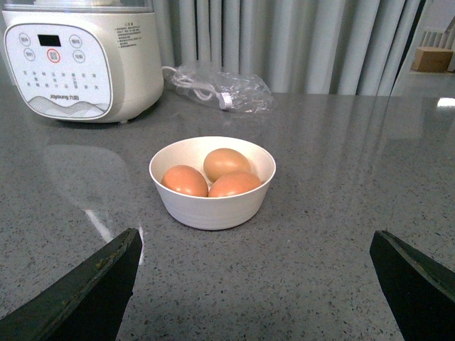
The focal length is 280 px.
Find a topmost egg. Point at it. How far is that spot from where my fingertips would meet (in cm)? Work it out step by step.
Where the fingertips would meet: at (250, 237), depth ≈ 10.0 cm
Topmost egg: at (222, 161), depth ≈ 28.9 cm
Ahead = object depth - fingertip depth = 28.9 - 10.0 = 18.9 cm
Right of the fingertips ≈ -1.4 cm
Down from the fingertips ≈ -3.5 cm
Total distance = sqrt(ahead^2 + right^2 + down^2) = sqrt(18.9^2 + (-1.4)^2 + (-3.5)^2) = 19.3 cm
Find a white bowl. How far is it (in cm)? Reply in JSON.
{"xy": [204, 213], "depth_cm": 23.3}
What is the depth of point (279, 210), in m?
0.283
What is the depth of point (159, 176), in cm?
26.7
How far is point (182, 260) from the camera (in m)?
0.226
